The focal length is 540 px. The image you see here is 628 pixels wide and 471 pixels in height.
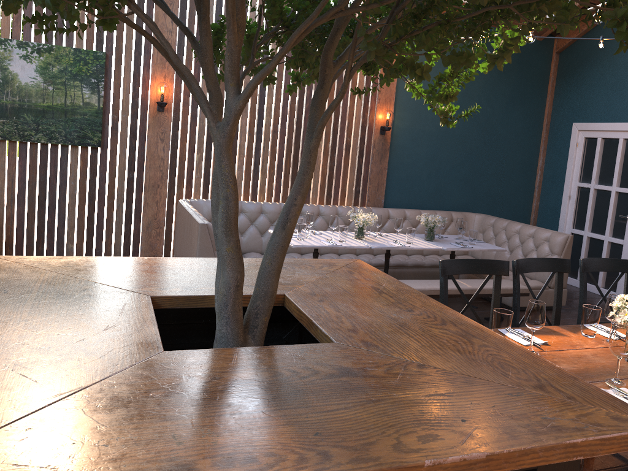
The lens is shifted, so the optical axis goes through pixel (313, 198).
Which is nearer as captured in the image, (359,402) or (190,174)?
(359,402)

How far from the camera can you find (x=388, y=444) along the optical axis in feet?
3.69

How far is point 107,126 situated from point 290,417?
5224mm

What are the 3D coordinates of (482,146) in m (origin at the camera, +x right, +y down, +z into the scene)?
(2.36, -0.74, 7.58)

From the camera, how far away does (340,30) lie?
6.14 feet

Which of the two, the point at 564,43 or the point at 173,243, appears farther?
the point at 564,43

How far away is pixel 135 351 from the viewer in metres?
1.48

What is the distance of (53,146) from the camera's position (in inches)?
222

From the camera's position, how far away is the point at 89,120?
566 cm

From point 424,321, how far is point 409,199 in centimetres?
539

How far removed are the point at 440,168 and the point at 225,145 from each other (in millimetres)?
6095

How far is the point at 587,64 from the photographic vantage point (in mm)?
7318

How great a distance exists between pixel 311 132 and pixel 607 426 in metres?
1.17

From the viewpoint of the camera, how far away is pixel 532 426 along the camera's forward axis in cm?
126

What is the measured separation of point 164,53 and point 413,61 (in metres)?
0.83

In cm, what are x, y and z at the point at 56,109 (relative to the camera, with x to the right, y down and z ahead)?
(-263, -91, 553)

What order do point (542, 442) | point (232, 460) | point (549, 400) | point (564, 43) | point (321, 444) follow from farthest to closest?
1. point (564, 43)
2. point (549, 400)
3. point (542, 442)
4. point (321, 444)
5. point (232, 460)

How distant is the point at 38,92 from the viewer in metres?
5.46

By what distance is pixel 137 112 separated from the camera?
19.3 feet

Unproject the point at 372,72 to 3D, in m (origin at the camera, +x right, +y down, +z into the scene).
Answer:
(0.29, -0.63, 2.71)

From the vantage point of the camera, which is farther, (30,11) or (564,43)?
(564,43)

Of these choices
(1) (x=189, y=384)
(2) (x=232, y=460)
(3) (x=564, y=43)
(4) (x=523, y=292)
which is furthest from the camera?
(3) (x=564, y=43)

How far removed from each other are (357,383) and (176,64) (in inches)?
40.2
